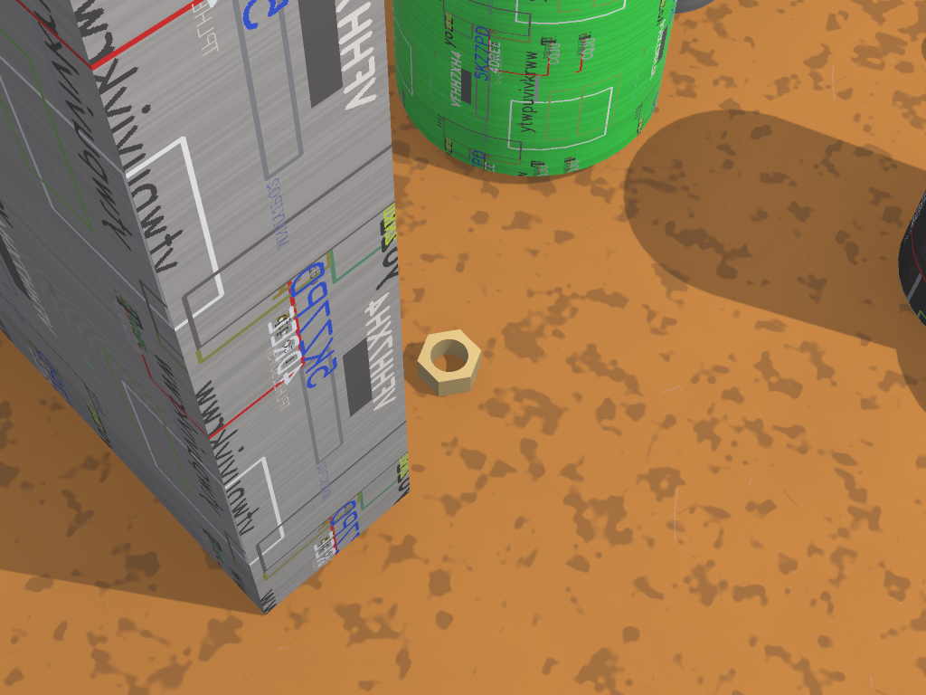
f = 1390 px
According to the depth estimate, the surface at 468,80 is 401 mm from the camera.
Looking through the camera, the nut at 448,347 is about 401 mm away.
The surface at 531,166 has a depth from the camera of 427 mm.
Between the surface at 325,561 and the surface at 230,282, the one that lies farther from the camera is the surface at 325,561.
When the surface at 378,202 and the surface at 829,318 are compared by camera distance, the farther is the surface at 829,318.
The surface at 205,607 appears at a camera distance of 364 mm.
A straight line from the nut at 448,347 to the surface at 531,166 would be 66 mm long.
